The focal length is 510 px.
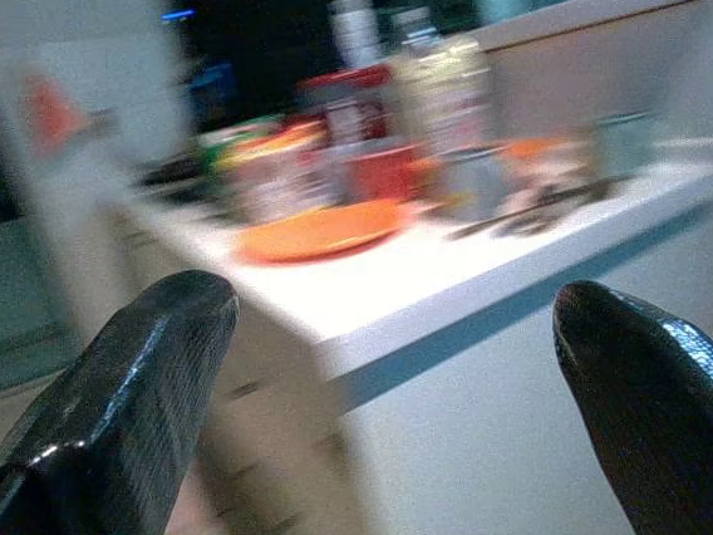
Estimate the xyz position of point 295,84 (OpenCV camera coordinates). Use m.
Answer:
(-0.112, -0.335, 0.926)

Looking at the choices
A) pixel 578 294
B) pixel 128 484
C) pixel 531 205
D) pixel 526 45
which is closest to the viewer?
pixel 128 484

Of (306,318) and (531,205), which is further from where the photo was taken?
(531,205)

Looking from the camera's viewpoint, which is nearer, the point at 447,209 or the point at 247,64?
the point at 447,209

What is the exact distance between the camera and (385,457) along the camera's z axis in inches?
16.86

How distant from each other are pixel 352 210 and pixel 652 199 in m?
0.374

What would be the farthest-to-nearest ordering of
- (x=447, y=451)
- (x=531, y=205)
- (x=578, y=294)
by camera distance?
1. (x=531, y=205)
2. (x=447, y=451)
3. (x=578, y=294)

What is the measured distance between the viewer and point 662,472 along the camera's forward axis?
0.071 metres

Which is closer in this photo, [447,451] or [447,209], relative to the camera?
[447,451]

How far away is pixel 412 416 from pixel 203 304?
37.6cm

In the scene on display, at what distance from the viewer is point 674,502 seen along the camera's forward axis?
0.226 feet

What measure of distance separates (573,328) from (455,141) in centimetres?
77.5

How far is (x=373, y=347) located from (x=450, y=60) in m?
0.618

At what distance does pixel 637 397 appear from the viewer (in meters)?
0.076

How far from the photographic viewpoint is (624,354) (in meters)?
0.079

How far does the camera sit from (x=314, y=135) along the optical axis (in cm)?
81.7

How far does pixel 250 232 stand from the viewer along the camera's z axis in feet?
2.247

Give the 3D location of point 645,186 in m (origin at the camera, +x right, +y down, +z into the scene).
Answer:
(0.341, -0.096, 0.601)

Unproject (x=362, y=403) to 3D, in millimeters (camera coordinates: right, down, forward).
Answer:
(4, 106, 403)

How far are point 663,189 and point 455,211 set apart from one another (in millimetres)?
236

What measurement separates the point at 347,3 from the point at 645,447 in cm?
100.7

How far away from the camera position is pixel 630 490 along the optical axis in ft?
0.260

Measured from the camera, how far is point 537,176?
764 millimetres
